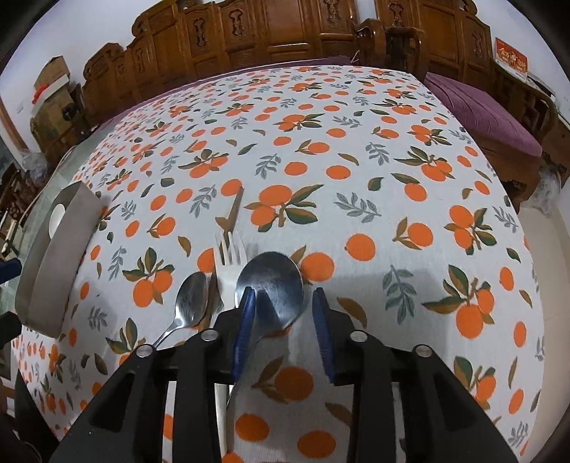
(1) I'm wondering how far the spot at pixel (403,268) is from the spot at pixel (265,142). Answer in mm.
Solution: Just about 189 millimetres.
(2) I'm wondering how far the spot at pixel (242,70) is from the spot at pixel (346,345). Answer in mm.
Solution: Just about 1176 millimetres.
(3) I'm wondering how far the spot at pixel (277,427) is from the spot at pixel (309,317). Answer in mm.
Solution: Just about 72 millimetres.
